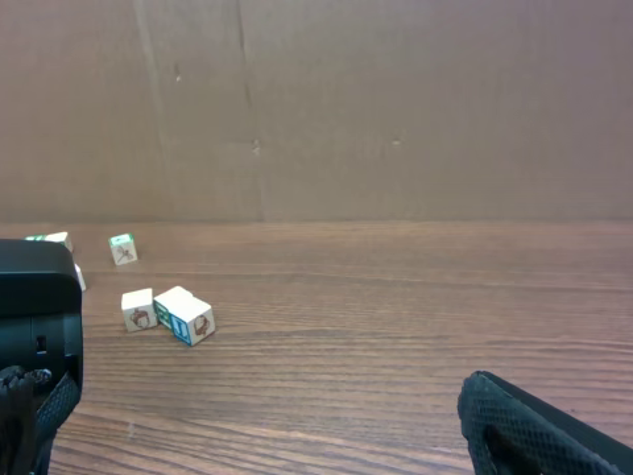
The lettered cube located at <191, 316> lies roughly 0.312 m from the fingertips.
